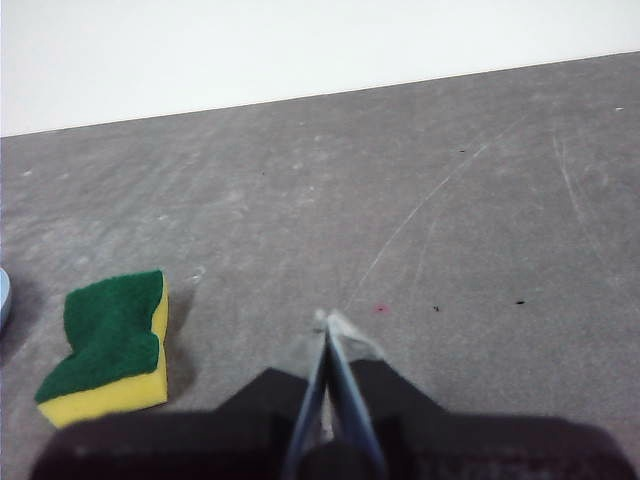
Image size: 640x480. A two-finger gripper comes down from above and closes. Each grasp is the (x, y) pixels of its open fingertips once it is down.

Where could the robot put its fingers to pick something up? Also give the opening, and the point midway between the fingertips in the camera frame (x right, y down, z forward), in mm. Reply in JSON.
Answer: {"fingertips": [[57, 353], [177, 333]], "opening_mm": 83, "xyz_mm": [-143, 71, 308]}

